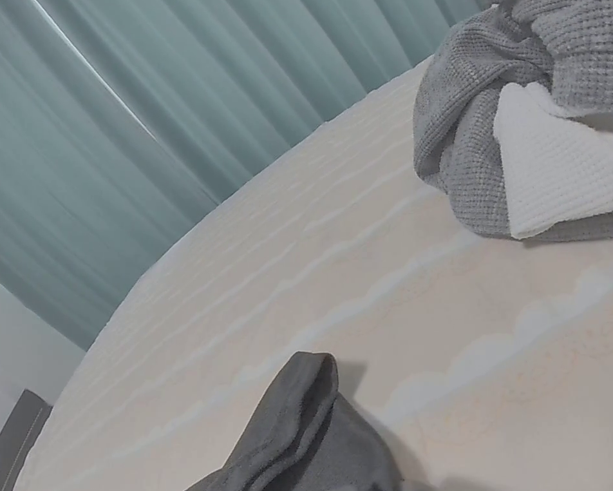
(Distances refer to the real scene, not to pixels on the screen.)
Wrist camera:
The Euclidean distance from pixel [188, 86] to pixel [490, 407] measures 60 in.
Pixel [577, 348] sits 3 in from the camera.
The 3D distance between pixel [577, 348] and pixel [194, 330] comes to 14 in.
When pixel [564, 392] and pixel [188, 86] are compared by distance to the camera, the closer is pixel [564, 392].
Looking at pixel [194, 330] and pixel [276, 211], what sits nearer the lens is pixel [194, 330].
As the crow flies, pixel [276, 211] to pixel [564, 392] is 19 in.
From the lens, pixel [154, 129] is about 56 in away.
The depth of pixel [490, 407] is 4 in.
